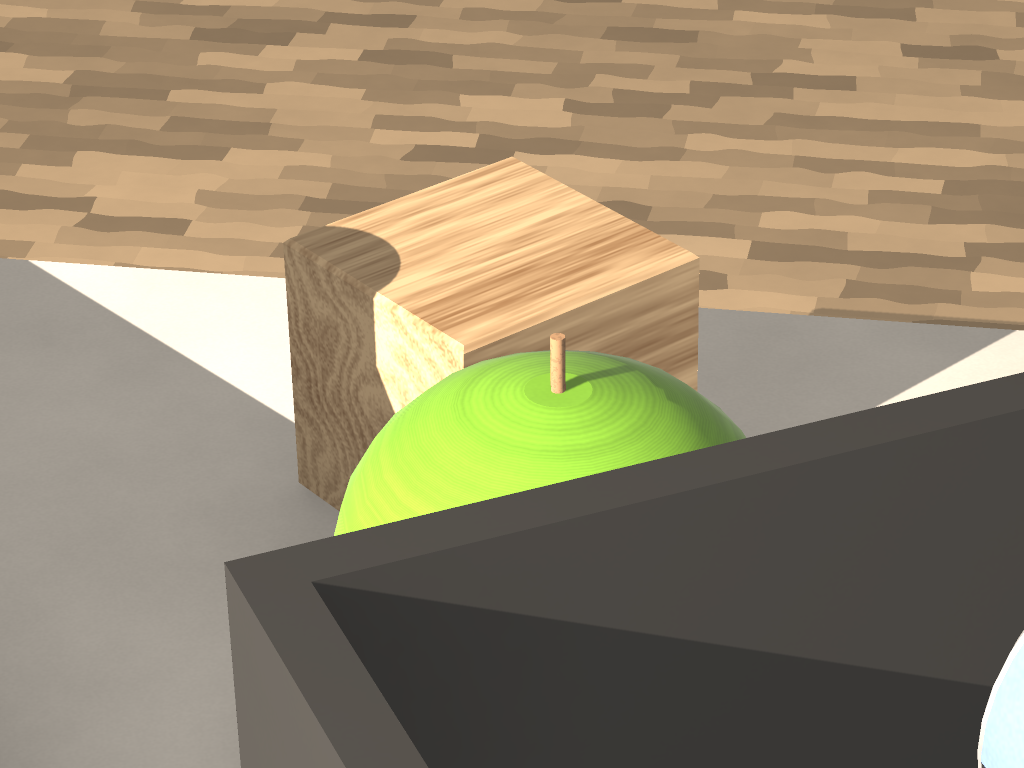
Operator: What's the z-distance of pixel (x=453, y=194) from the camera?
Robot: 58.8cm
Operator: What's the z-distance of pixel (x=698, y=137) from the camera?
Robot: 241.2cm
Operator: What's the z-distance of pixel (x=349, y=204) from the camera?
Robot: 231.9cm
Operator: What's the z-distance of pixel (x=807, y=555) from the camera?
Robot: 38.9cm
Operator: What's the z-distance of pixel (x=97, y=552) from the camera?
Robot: 58.3cm
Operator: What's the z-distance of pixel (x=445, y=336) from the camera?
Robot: 53.9cm
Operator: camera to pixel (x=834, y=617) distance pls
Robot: 39.7cm
